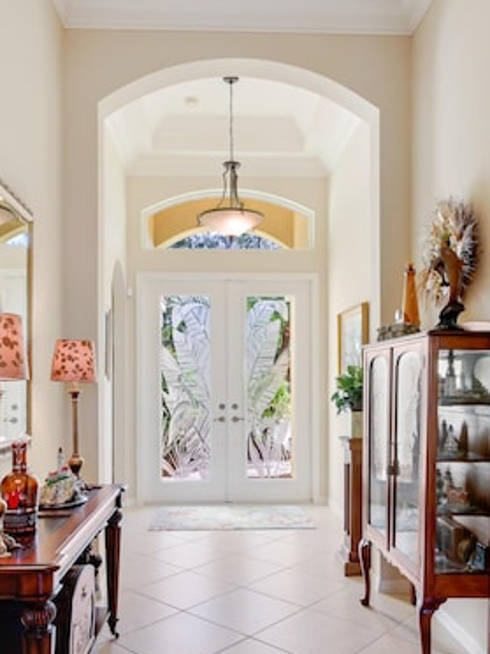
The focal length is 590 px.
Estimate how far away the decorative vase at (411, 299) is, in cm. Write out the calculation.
Edge pixels: (410, 262), (415, 328)
Actual size ≈ 35.9 cm
Size in pixels = √((415 − 410)² + (328 − 262)²) = 66 px
Distance = focal length × actual size ÷ size in pixels = 590 × 35.9 ÷ 66 = 320.9 cm
